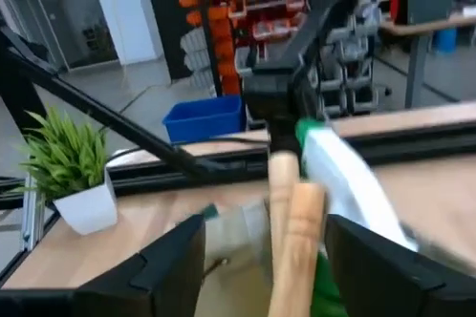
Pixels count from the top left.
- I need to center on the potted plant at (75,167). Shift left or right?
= left
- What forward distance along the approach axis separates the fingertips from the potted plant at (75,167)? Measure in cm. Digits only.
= 24.9
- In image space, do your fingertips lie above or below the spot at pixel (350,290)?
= above
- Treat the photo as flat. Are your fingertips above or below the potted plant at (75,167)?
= below
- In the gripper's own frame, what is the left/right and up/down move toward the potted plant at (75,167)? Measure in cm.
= left by 20.0; down by 6.6
